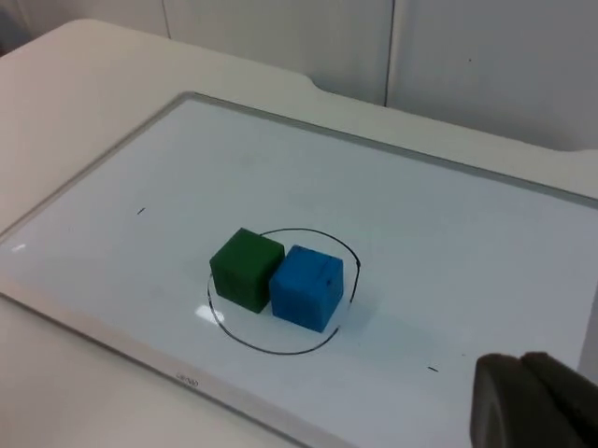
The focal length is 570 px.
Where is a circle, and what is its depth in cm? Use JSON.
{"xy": [263, 331], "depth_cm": 50.5}
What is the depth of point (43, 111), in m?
0.797
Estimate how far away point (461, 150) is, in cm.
69.7
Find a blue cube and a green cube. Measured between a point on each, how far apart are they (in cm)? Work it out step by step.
Blue cube: pixel (306, 285), depth ≈ 47.5 cm
Green cube: pixel (244, 266), depth ≈ 49.5 cm
Difference in the image plane ≈ 5.5 cm
Depth difference = 49.5 − 47.5 = 2.0 cm
Distance = √(difference in the image plane² + depth difference²) = √(5.5² + 2.0²) = 5.9 cm
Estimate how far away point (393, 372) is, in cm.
47.0
